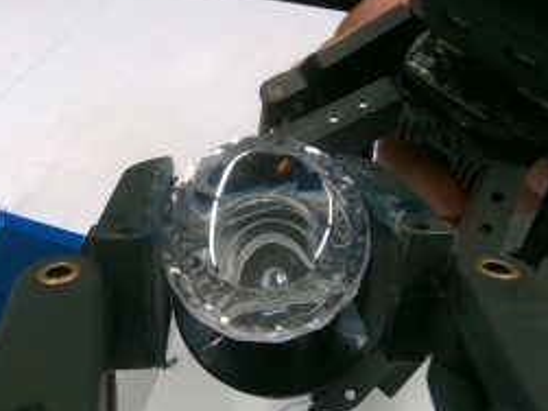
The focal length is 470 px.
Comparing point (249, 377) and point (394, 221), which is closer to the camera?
point (394, 221)

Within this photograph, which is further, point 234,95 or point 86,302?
point 234,95

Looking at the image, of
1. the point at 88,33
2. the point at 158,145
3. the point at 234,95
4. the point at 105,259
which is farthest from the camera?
the point at 88,33

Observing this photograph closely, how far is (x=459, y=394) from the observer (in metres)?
0.075

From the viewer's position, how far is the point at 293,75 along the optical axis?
160 mm

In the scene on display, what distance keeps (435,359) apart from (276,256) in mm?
34

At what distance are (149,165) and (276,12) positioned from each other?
1.279ft

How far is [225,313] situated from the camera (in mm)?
88

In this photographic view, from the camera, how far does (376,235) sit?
0.093 metres

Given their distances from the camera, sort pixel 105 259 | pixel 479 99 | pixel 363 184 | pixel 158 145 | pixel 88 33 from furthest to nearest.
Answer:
pixel 88 33
pixel 158 145
pixel 479 99
pixel 363 184
pixel 105 259

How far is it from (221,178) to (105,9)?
39.8 centimetres

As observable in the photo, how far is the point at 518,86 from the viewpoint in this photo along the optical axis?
0.137 m

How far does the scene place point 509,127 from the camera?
0.135 m

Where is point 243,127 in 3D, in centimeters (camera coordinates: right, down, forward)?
(-2.2, -5.5, 33.9)

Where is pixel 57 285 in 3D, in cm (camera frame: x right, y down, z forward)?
(-3.4, 1.2, 7.0)

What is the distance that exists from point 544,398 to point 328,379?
6.5 cm

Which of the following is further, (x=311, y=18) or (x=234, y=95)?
(x=311, y=18)

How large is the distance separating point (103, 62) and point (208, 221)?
0.325m

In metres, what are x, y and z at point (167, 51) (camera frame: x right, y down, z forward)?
(-0.090, -0.129, 0.393)

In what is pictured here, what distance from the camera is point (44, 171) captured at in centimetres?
28.5

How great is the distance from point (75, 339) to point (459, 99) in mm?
123

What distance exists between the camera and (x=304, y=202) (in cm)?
9.8

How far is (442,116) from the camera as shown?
0.498ft
